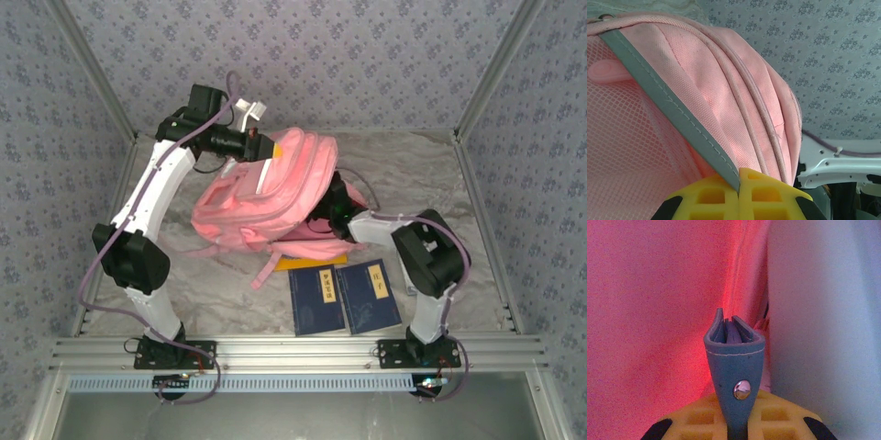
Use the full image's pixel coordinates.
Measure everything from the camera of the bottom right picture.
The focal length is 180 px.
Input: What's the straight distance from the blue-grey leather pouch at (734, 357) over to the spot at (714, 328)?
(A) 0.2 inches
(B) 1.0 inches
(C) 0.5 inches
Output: B
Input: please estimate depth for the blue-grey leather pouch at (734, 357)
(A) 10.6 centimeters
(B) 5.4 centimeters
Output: B
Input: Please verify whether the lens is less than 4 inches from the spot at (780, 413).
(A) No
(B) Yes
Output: B
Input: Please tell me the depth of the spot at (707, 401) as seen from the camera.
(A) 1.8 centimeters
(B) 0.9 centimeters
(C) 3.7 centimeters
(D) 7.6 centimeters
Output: D
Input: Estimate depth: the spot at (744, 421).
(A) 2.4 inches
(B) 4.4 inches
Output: A
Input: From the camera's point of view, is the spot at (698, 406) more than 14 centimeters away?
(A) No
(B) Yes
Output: A
